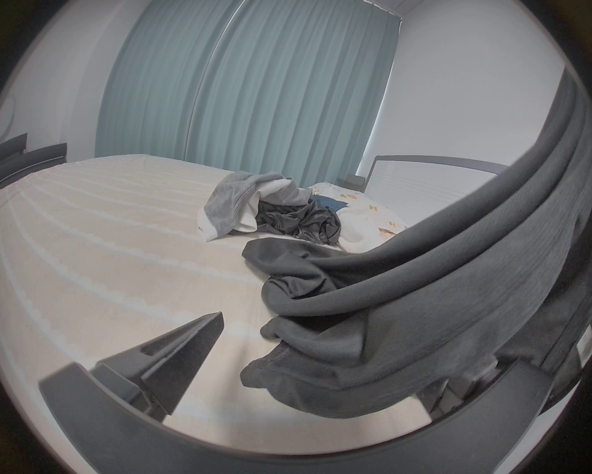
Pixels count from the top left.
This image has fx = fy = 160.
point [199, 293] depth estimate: 0.16 meters
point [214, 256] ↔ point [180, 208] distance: 0.20 meters
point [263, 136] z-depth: 1.31 meters
